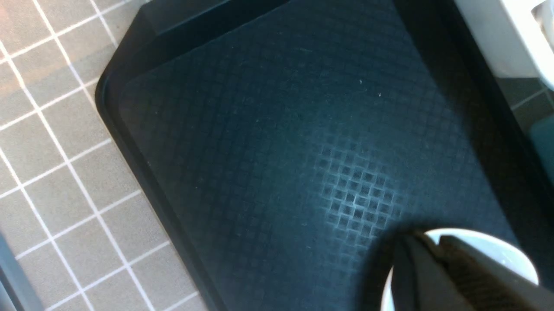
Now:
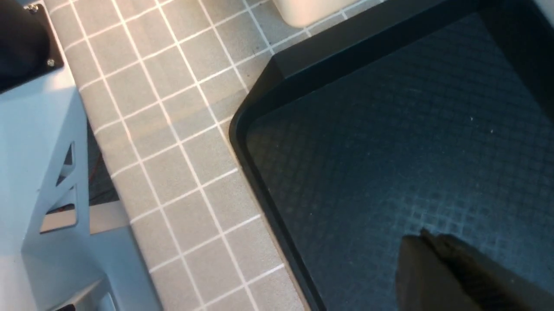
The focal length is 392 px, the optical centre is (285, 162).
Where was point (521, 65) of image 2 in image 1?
[413, 24]
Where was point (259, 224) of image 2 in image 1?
[139, 201]
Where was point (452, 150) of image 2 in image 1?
[341, 115]
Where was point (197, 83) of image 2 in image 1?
[55, 35]
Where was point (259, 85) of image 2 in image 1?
[128, 41]
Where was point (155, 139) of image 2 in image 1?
[7, 106]
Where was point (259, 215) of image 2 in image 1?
[139, 191]
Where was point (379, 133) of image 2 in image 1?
[268, 97]
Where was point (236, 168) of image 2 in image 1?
[109, 139]
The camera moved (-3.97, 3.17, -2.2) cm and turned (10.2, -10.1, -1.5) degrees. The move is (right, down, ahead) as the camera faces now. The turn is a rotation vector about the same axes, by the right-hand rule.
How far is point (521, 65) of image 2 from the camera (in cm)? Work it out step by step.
In image 1: (413, 24)
Lens distortion: small
Corrected for the turn = (413, 24) rotated by (-10.2, 10.1, 1.5) degrees = (490, 96)
Disparity in x = 490 - 521 = -31 px
Pixels from centre = 490 - 285 = 205 px
Depth = (focal length * move right - pixels from centre * move ahead) / disparity = (392 * (-3.97) - 205 * (-2.2)) / (-31) = (-1556.24 - (-451)) / (-31) = -1105.24 / (-31) = 35.7 cm
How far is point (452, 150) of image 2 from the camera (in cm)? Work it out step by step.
In image 1: (341, 115)
Lens distortion: small
Corrected for the turn = (341, 115) rotated by (-10.2, 10.1, 1.5) degrees = (414, 187)
Disparity in x = 414 - 452 = -38 px
Pixels from centre = 414 - 285 = 129 px
Depth = (focal length * move right - pixels from centre * move ahead) / disparity = (392 * (-3.97) - 129 * (-2.2)) / (-38) = (-1556.24 - (-283.8)) / (-38) = -1272.44 / (-38) = 33.5 cm
